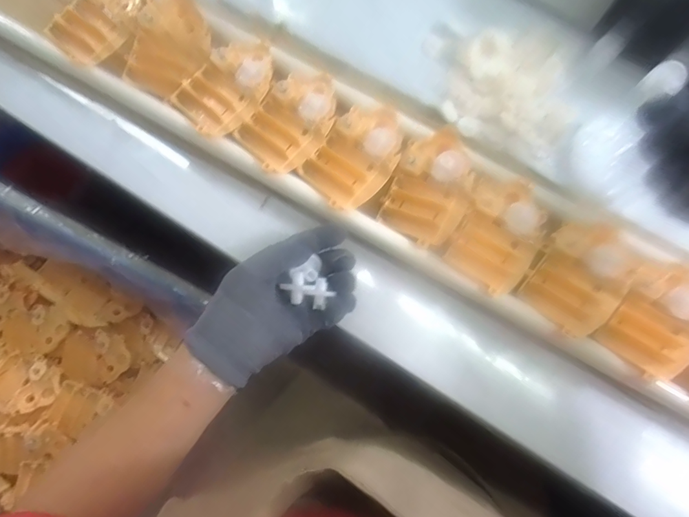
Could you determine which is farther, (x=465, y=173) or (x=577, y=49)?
(x=577, y=49)

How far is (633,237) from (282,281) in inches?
12.30

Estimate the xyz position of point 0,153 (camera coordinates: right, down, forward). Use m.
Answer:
(-0.585, -0.179, 0.747)

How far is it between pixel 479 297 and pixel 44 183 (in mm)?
776

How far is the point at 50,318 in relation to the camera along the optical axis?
0.612 meters

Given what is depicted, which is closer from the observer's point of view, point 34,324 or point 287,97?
point 287,97

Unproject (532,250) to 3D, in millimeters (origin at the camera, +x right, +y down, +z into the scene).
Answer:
(164, -7, 381)

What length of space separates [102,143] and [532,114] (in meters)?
0.429

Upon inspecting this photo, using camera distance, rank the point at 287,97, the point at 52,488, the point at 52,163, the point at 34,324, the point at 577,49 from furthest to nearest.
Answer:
the point at 52,163 → the point at 34,324 → the point at 577,49 → the point at 287,97 → the point at 52,488

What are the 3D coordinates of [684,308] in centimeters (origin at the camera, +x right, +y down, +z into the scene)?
(27.9, 4.1, 36.0)

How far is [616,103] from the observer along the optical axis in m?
0.426

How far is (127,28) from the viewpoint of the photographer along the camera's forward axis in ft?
1.381

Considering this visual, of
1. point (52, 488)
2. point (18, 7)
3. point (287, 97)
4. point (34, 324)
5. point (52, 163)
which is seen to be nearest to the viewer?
point (52, 488)

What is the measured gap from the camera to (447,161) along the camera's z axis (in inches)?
14.98

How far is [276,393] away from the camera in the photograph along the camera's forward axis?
0.546 metres

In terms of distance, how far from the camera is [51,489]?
1.028 ft

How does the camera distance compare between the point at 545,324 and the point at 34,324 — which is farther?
the point at 34,324

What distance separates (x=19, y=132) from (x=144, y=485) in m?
0.680

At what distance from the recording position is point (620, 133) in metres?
0.419

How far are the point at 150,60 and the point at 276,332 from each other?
30.1 centimetres

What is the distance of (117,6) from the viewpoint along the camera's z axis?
0.436 m

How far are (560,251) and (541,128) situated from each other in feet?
0.438

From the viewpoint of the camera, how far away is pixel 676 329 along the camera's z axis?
359 millimetres
